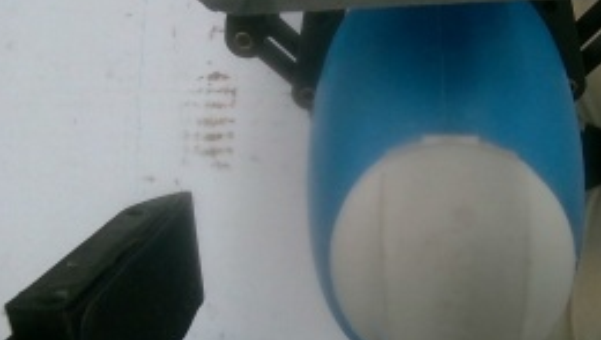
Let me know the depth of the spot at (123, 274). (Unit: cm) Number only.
7.5

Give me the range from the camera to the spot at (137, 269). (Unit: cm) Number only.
7.9

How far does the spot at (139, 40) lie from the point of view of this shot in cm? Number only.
39.8

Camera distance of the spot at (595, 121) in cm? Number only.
46.4

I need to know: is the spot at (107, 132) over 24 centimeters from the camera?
yep

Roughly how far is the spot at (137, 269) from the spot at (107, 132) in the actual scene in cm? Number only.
35.4

